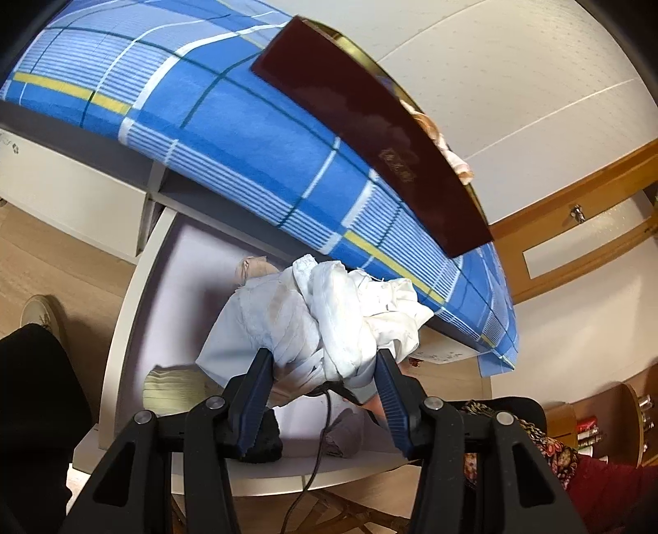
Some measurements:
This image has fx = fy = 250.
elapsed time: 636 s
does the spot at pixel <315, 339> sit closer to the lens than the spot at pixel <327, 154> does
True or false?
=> True
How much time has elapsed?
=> 636 seconds
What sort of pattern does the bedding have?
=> It has a plaid pattern of blue checks with white, yellow and dark lines.
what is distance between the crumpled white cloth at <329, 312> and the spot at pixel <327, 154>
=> 11.4 cm
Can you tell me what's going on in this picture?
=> A black two-fingered gripper is at a bundle of white cloth above an open drawer beside a bed, with people close by.
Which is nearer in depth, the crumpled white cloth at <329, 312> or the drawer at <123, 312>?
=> The crumpled white cloth
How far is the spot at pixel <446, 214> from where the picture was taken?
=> 19.8 cm
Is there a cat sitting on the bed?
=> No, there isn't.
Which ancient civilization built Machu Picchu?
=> The Inca
